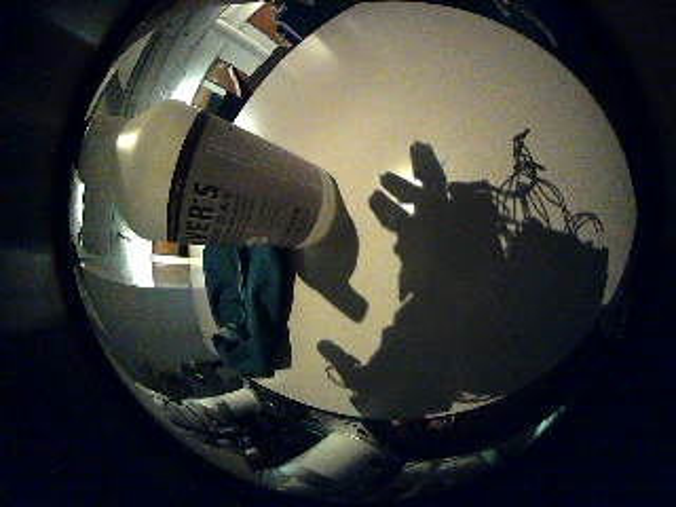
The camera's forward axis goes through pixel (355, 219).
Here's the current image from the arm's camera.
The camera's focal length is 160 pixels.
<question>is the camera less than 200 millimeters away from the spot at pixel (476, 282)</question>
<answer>Yes</answer>
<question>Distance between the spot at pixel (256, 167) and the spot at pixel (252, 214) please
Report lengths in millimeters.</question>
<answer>I'd say 24 millimeters.</answer>
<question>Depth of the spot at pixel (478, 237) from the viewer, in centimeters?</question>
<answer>The camera is 8.2 centimeters from the spot at pixel (478, 237).</answer>
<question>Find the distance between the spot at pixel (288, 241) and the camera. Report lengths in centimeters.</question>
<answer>Approximately 11.0 centimeters.</answer>
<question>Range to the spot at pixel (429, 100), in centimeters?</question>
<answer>Close to 11.1 centimeters.</answer>
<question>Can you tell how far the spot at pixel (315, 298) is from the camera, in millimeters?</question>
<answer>That's 132 millimeters.</answer>
